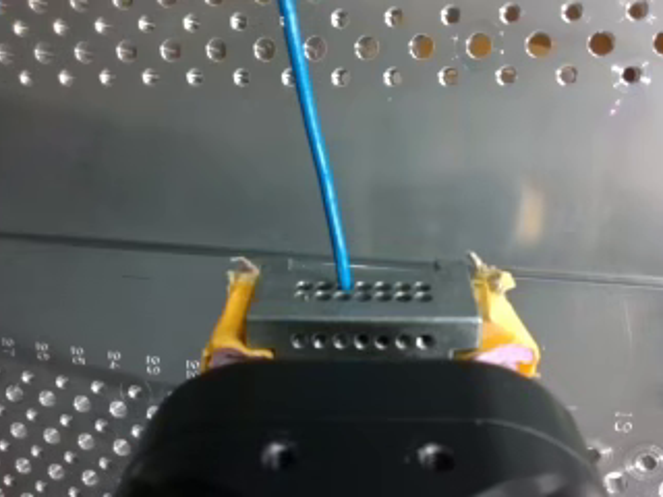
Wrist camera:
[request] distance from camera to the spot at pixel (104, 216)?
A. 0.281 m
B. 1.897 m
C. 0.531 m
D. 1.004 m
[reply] A. 0.281 m
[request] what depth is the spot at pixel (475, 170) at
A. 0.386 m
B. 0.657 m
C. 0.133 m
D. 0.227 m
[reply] D. 0.227 m
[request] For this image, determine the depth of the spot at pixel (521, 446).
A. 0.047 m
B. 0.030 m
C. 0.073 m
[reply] C. 0.073 m
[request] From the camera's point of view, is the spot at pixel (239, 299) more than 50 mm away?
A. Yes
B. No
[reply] A. Yes
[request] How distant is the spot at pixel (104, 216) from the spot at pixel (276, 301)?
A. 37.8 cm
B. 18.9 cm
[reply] B. 18.9 cm
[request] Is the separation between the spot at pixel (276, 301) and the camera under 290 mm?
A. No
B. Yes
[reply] B. Yes
